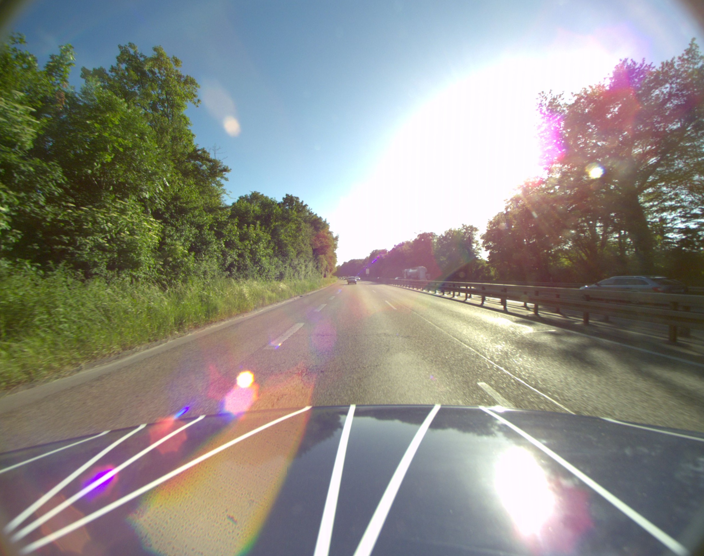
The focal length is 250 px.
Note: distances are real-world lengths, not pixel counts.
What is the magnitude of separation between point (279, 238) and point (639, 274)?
30.7m

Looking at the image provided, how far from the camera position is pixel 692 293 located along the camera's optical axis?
11.0 metres

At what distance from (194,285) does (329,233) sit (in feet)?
166

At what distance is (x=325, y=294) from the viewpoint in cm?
2305

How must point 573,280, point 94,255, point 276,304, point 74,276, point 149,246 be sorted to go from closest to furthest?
point 74,276 → point 94,255 → point 149,246 → point 276,304 → point 573,280

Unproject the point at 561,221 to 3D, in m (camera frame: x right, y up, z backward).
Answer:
(21.78, 5.81, -25.93)

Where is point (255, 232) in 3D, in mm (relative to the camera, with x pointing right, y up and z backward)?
(-8198, 3884, -21361)

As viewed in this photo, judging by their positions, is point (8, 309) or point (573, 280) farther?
point (573, 280)

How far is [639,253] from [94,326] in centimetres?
3411

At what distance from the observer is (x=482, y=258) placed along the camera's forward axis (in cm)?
5285

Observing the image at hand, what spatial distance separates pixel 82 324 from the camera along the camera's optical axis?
5315 mm

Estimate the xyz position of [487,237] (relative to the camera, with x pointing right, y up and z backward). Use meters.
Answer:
(23.46, 7.03, -43.22)

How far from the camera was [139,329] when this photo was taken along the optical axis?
602 cm

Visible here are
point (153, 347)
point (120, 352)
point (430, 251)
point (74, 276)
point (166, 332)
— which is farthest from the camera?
point (430, 251)

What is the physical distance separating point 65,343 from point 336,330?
5799mm

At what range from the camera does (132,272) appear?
28.8ft

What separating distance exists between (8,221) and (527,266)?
43.1 meters

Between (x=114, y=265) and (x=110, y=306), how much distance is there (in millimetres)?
2833

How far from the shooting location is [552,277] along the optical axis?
26.1 metres

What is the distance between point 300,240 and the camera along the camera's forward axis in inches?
1118

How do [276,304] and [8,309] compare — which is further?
[276,304]

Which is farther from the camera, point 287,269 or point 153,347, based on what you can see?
point 287,269

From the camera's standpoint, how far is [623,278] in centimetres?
2495
